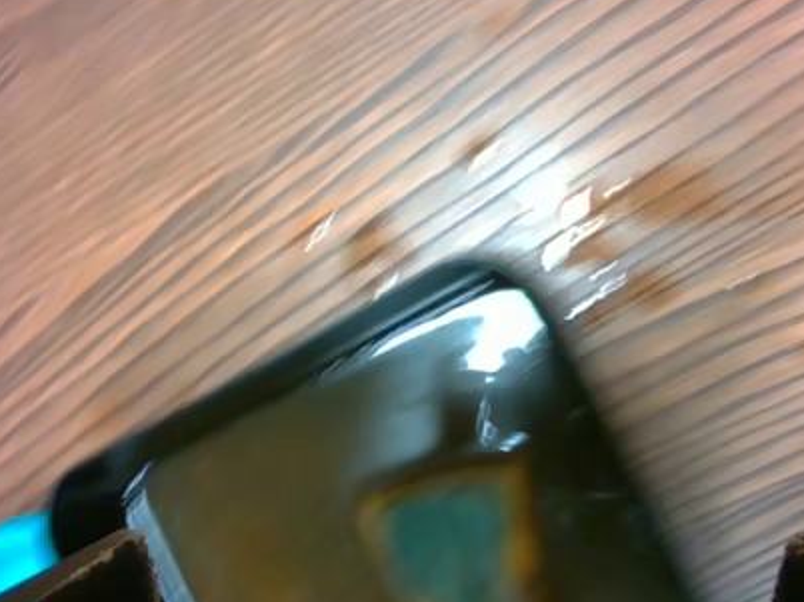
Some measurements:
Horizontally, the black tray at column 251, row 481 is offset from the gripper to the left.
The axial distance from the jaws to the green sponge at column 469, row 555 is 10.5 centimetres.
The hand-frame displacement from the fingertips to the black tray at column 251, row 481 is 8.0 centimetres to the left, 8.1 centimetres down and 12.5 centimetres forward.
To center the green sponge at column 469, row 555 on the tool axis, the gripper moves 0.2 centimetres to the right and 9.8 centimetres down.
